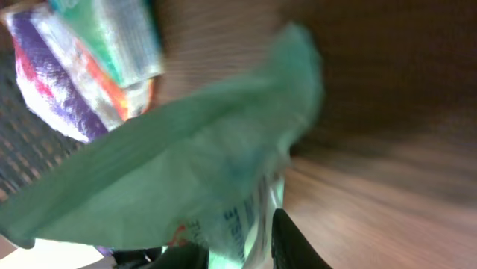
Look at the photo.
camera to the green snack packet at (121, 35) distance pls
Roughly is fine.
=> 0.11 meters
